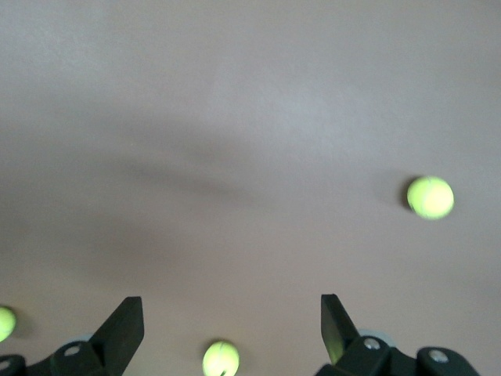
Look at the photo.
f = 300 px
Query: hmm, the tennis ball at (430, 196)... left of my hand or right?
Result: Right
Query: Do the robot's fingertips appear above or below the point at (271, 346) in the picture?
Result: Above
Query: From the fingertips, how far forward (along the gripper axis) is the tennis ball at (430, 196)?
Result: 0.312 m
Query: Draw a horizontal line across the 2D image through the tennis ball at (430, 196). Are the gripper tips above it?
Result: No
